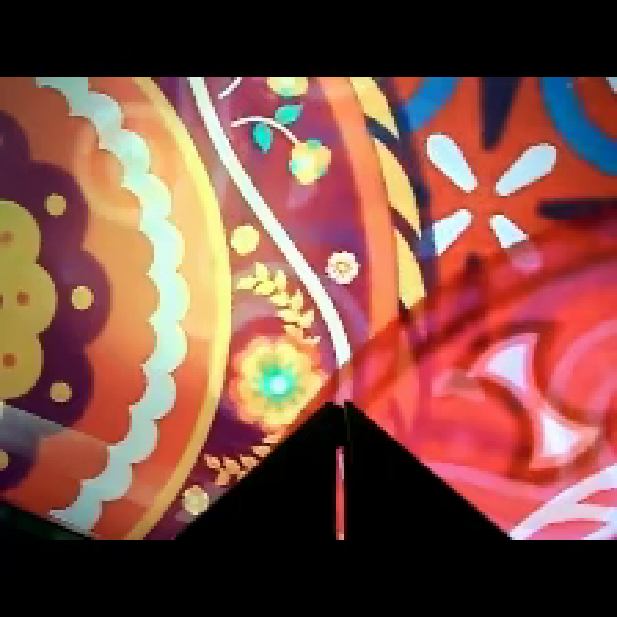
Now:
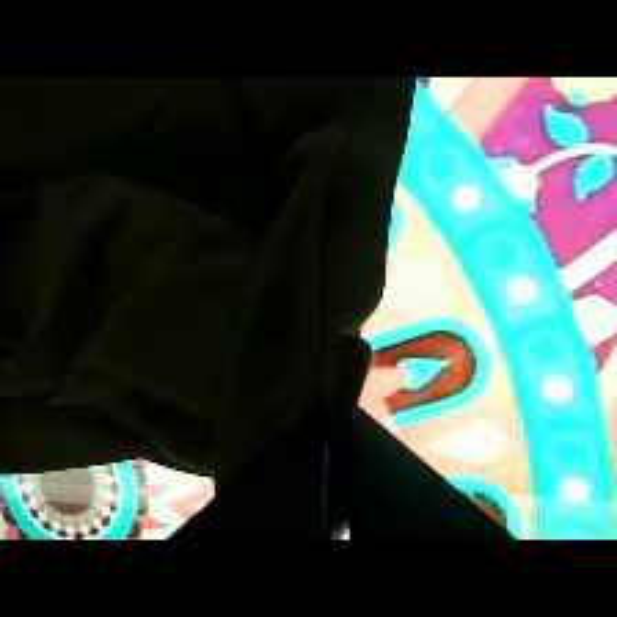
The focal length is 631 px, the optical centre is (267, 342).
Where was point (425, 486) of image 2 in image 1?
on the gripper
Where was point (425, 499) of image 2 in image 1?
on the gripper
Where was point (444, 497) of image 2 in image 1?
on the gripper
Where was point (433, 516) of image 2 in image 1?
on the gripper
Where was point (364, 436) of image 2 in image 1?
on the gripper
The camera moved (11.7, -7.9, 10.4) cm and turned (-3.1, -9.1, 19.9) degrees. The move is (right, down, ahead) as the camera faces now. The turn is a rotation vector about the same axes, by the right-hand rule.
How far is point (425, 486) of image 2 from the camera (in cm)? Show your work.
Same point in image 1: it moves with the camera, so can't triangulate
Estimated depth: about 11.9 cm
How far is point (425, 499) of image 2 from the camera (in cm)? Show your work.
Same point in image 1: it moves with the camera, so can't triangulate
Estimated depth: about 11.2 cm
